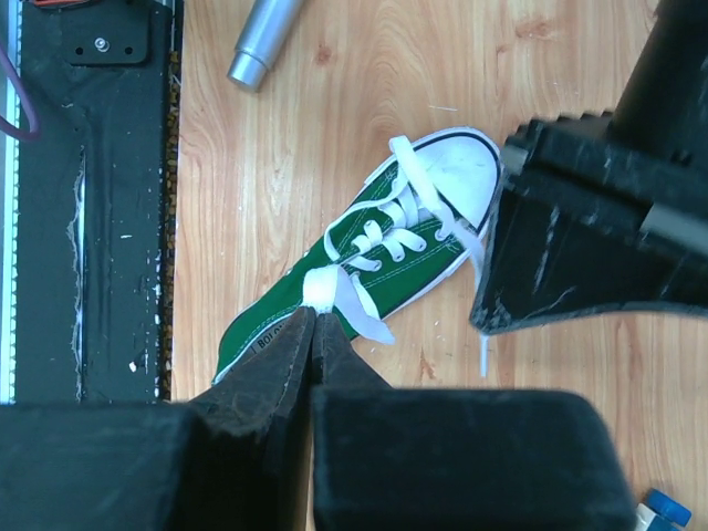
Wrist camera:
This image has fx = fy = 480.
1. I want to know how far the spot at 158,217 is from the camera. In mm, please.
I'd say 376mm.
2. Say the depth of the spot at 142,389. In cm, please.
Roughly 37.4cm from the viewpoint.
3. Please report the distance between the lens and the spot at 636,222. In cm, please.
Its depth is about 14.5cm.
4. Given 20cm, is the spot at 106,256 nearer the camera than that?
No.
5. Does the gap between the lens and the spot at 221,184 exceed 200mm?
Yes.
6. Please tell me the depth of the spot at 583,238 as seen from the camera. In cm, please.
17.1cm or so.
